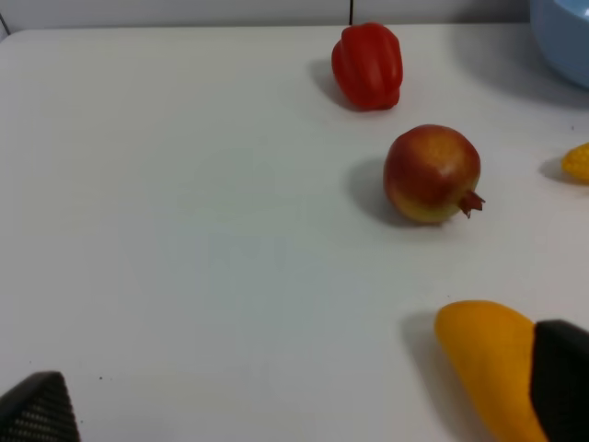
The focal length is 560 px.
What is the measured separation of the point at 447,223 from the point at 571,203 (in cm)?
10.7

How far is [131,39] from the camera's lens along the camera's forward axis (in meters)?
0.666

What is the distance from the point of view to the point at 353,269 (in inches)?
16.89

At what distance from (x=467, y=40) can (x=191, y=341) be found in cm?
46.5

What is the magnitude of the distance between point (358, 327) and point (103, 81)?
1.305 ft

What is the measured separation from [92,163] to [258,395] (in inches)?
10.96

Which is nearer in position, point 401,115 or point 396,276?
point 396,276

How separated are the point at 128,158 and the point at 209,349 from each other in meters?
0.220

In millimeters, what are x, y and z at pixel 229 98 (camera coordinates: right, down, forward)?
(-66, -124, 581)

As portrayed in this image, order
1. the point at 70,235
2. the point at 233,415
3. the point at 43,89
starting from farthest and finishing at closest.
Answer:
the point at 43,89 → the point at 70,235 → the point at 233,415

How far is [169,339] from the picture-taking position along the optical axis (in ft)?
1.287

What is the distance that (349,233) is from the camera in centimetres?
45.3

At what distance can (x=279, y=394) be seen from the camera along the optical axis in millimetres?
363

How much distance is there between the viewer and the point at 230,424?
1.151 ft

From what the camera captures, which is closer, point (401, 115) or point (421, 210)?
point (421, 210)

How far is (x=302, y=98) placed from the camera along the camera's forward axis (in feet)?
1.896

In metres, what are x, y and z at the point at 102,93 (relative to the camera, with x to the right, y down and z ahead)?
(-0.201, -0.131, 0.593)

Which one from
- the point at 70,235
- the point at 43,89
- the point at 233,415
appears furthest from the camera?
the point at 43,89

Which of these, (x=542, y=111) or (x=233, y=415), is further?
(x=542, y=111)

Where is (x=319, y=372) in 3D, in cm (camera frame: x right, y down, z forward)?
(1.7, 10.3, 37.3)

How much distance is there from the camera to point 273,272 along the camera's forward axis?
0.429m

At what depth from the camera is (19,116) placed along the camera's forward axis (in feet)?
1.871

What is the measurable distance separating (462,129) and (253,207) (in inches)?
8.59
